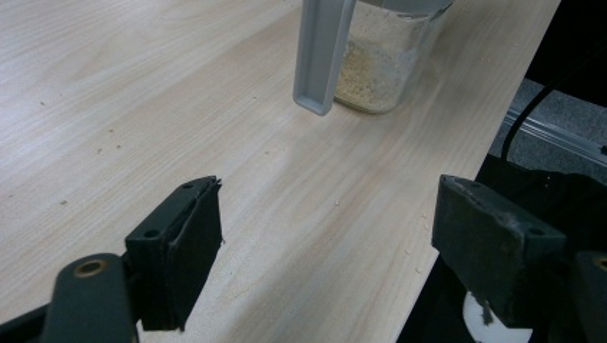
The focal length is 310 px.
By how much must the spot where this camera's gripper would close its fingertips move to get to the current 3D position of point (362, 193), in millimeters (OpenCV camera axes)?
(22, 4, 55)

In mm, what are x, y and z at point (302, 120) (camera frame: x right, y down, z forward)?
(-1, -32, 197)

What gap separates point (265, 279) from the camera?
138 millimetres

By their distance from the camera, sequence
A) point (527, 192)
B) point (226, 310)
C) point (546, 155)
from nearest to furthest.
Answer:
point (226, 310) < point (527, 192) < point (546, 155)

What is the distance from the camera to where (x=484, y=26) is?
0.284 meters

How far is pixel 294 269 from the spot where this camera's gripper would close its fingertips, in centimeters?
4.9

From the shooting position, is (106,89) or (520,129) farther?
(520,129)

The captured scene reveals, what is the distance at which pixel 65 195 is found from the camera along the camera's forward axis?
155 mm

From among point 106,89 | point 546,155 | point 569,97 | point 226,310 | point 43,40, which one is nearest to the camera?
point 226,310

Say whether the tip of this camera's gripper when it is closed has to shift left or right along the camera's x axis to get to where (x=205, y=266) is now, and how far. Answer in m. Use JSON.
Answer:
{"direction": "left", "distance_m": 0.037}

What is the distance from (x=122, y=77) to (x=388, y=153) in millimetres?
182

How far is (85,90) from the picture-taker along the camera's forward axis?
19.8cm

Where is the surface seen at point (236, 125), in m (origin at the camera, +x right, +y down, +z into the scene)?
(-0.041, -0.029, 0.191)

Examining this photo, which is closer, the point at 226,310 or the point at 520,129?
the point at 226,310

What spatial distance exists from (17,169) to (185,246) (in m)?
0.152

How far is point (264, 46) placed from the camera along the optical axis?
0.788 ft

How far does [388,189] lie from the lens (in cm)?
17.1

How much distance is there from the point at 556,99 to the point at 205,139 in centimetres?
135.0

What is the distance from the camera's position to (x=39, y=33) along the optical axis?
0.751ft

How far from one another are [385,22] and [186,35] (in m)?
0.163

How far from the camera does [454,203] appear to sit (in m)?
0.090

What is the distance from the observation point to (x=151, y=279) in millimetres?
66

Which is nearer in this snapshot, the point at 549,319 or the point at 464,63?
the point at 549,319

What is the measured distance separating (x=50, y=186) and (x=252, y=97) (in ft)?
0.397

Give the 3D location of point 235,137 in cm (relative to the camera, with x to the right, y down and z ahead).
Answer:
(-4.1, -2.0, 18.5)

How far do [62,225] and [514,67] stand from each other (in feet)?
1.055

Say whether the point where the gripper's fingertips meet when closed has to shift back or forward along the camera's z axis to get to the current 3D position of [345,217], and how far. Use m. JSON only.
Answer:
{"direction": "forward", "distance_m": 0.046}
